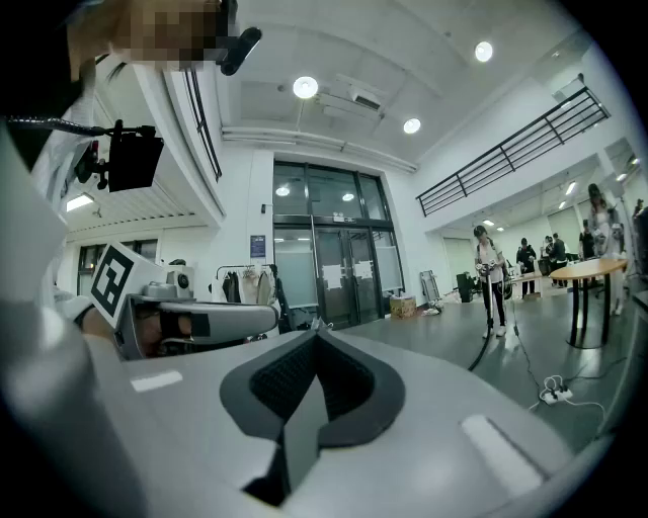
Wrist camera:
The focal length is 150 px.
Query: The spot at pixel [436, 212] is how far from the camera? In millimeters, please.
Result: About 4149 mm
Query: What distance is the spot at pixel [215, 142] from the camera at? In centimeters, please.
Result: About 252.5 cm
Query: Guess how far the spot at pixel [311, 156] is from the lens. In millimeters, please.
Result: About 3916 mm
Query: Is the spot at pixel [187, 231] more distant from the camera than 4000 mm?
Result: No
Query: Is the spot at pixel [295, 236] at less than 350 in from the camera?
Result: Yes
